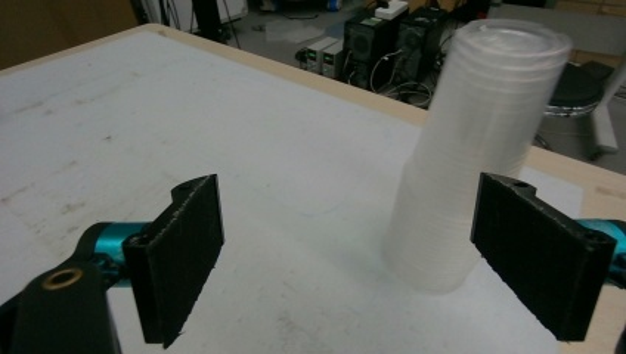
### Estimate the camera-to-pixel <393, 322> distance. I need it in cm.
23 centimetres

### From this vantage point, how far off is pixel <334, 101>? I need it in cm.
46 centimetres

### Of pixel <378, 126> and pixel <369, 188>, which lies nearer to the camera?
pixel <369, 188>

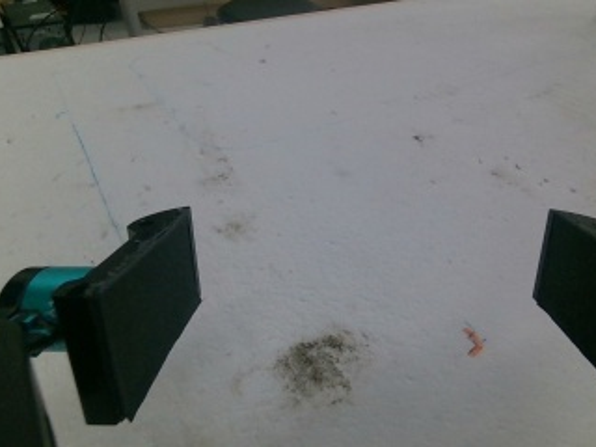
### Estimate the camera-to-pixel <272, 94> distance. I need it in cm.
28 centimetres

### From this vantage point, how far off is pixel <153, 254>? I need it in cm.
8 centimetres

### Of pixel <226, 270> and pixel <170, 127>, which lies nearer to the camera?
pixel <226, 270>

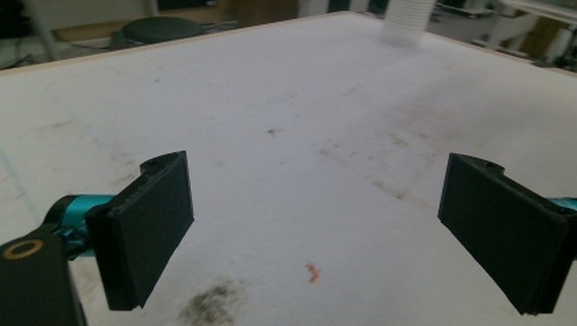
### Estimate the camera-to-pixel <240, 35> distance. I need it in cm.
47 centimetres

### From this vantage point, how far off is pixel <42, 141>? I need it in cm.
22 centimetres

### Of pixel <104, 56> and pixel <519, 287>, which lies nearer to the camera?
pixel <519, 287>

